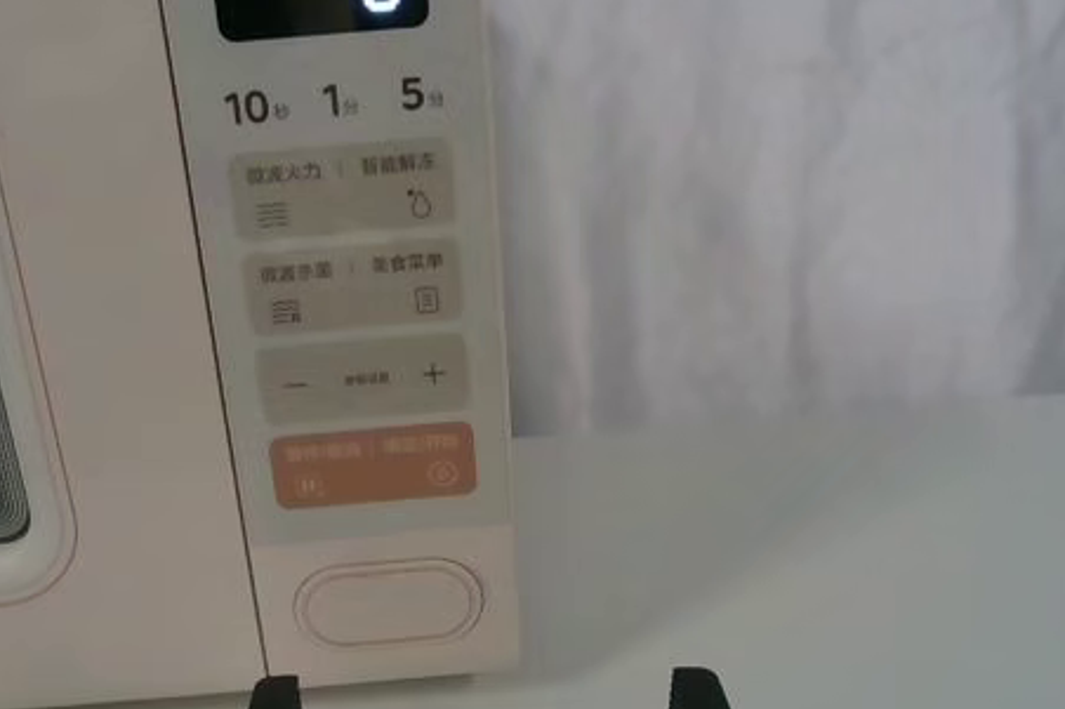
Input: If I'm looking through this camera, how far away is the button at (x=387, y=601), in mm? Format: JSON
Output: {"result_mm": 282}
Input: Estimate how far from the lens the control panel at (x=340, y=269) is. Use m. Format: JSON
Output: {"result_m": 0.249}
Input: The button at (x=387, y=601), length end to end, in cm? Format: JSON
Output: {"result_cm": 5.7}
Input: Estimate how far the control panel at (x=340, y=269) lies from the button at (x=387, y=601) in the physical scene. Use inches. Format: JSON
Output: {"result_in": 4.0}
